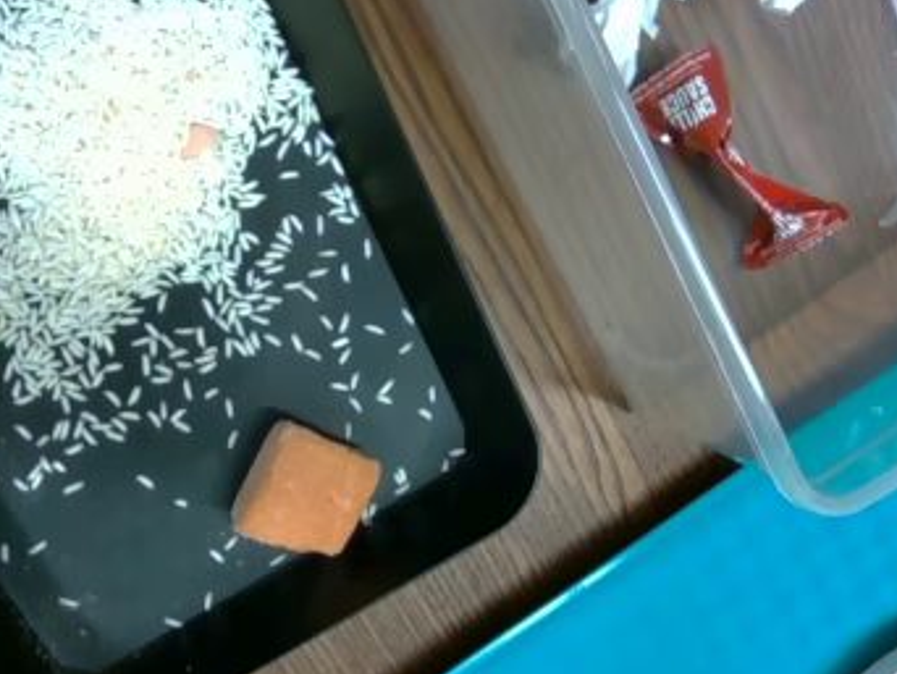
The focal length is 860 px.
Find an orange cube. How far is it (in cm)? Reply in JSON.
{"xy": [313, 481], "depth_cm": 27.4}
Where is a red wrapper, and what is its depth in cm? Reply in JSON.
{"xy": [685, 93], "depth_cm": 27.8}
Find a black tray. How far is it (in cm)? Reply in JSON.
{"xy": [98, 646], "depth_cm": 29.4}
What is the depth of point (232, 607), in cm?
29.8
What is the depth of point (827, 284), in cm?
32.9
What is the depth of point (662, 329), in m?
0.25
